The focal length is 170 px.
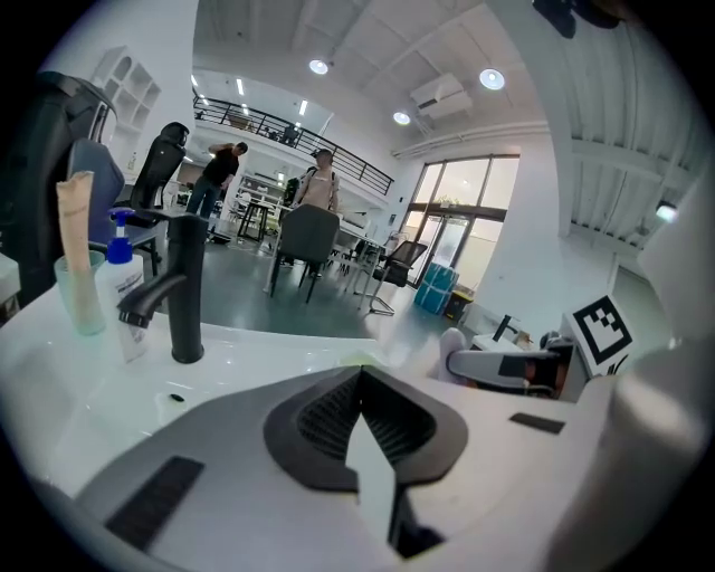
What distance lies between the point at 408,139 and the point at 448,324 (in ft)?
21.258

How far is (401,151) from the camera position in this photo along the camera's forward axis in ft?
15.902

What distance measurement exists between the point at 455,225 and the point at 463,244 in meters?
0.623

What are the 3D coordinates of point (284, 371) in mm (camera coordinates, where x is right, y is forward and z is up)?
(-102, 208, -122)

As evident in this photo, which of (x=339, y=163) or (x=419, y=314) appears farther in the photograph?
(x=339, y=163)

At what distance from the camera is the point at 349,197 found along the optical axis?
19.006ft

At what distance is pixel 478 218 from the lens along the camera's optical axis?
11.034ft

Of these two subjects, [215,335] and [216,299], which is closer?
[215,335]

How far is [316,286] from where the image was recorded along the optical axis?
192.7cm

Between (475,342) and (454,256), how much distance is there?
3631 millimetres

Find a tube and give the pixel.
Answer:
(77, 263)

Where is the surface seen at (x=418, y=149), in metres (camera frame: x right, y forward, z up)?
(1.913, 4.374, 4.289)

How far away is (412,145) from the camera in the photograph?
4.345m

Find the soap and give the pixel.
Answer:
(121, 293)

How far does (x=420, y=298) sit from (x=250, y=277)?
8.999 feet

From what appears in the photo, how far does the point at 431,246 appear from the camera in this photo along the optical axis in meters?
4.320

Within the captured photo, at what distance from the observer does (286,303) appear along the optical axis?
1306 millimetres

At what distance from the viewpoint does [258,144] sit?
336.2 centimetres
